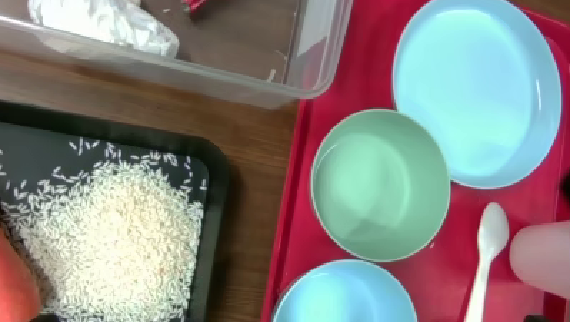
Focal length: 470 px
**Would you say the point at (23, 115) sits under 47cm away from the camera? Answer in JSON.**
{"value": true}

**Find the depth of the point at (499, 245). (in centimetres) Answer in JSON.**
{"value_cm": 42.9}

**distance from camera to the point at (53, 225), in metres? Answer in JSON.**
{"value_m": 0.338}

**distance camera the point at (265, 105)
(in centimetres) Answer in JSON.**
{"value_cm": 38.1}

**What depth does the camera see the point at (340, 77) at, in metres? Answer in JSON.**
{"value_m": 0.409}

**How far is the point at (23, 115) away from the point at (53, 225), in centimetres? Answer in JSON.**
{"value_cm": 8.1}

